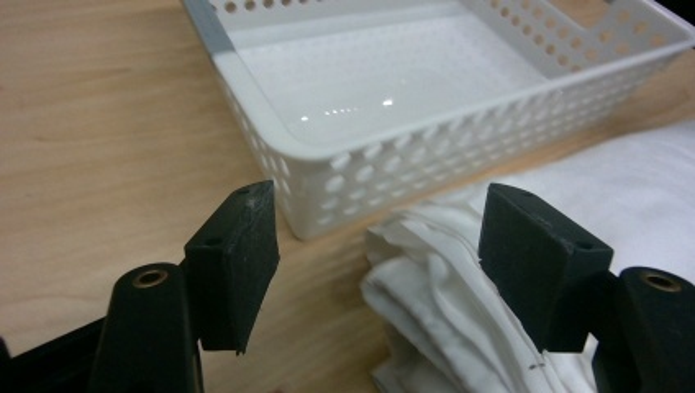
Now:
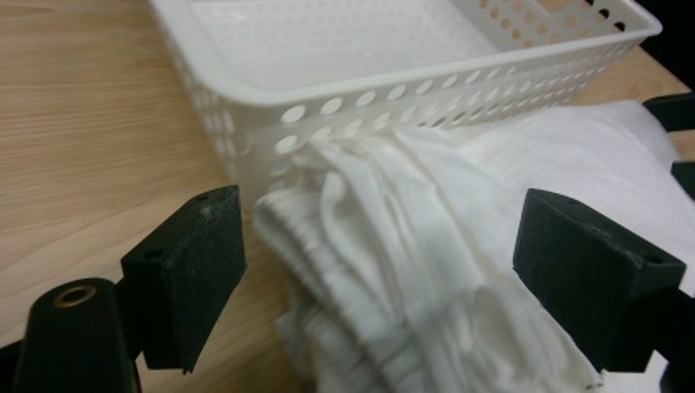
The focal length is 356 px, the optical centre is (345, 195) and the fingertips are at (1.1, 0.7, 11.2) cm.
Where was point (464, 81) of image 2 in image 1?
[494, 114]
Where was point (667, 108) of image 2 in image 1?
out of view
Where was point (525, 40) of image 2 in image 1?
[559, 55]
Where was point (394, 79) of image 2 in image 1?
[427, 123]
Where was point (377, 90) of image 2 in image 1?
[412, 133]
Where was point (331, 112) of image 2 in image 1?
[372, 154]
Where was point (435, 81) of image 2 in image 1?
[465, 118]
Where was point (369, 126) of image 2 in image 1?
[406, 161]
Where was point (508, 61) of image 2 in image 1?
[536, 92]
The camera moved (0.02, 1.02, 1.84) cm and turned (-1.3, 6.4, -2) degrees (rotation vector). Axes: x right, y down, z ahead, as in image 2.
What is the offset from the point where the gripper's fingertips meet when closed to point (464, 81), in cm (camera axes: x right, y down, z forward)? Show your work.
In image 1: (494, 114)
Lens distortion: small
With the camera's turn undone = (494, 114) rotated by (1.3, -6.4, 2) degrees = (453, 113)
Parallax in y = 113 - 81 = 32 px
Pixels from centre = 113 - 195 = -82 px
Depth = (focal length * move down - pixels from centre * move ahead) / parallax = (356 * 1.02 - (-82) * 1.84) / 32 = (363.12 - (-150.88)) / 32 = 514 / 32 = 16.1 cm
Right of the camera = (x - centre x) * depth / focal length = (464 - 345) * 16.1 / 356 = 5.4 cm
Down from the camera = (y - centre y) * depth / focal length = (81 - 195) * 16.1 / 356 = -5.2 cm
Offset = (right, down, depth) - fingertips = (5.4, -5.2, 16.1) - (1.1, 0.7, 11.2) = (4.3, -5.9, 4.9) cm
Between the fingers? no
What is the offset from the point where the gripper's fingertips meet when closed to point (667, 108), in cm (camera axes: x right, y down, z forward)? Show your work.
In image 1: out of view, so can't triangulate
Estimated depth ~ 22.9 cm
Right of the camera ~ 20.9 cm
Down from the camera ~ -5.7 cm
Offset = (right, down, depth) - fingertips = (20.9, -5.7, 22.9) - (1.1, 0.7, 11.2) = (19.8, -6.4, 11.7) cm
Between the fingers? no
